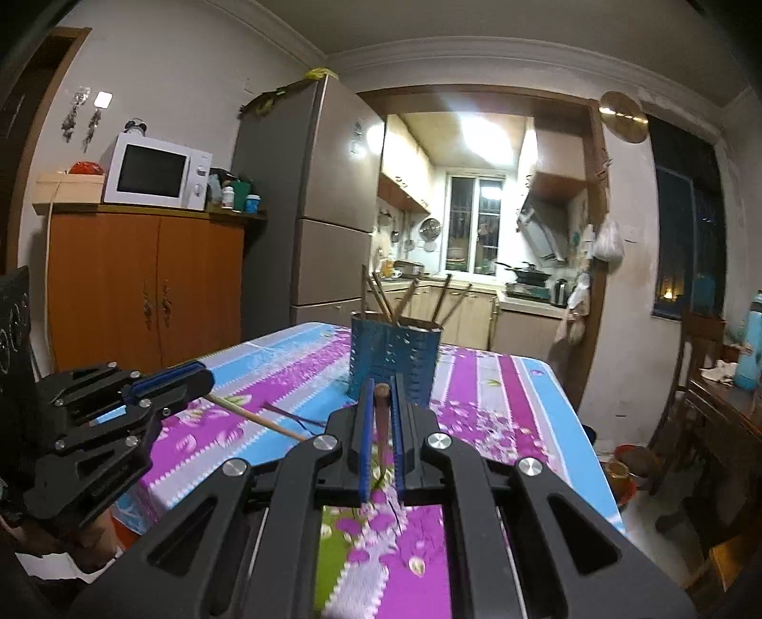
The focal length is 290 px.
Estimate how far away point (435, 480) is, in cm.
6.7
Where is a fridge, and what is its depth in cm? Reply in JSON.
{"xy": [310, 160], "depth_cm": 102.0}
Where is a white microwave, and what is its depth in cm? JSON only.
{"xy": [152, 173], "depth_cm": 66.1}
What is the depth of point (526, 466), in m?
0.064
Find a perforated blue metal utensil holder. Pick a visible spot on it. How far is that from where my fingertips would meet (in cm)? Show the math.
Where the fingertips would meet: pixel (384, 395), depth ≈ 12.9 cm
Perforated blue metal utensil holder: pixel (385, 349), depth ≈ 44.6 cm
Ahead = object depth - fingertip depth = 44.6 - 12.9 = 31.7 cm
Right of the fingertips ≈ 0.3 cm
Down from the fingertips ≈ 1.6 cm
Total distance = √(ahead² + right² + down²) = √(31.7² + 0.3² + 1.6²) = 31.7 cm
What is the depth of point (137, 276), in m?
0.679
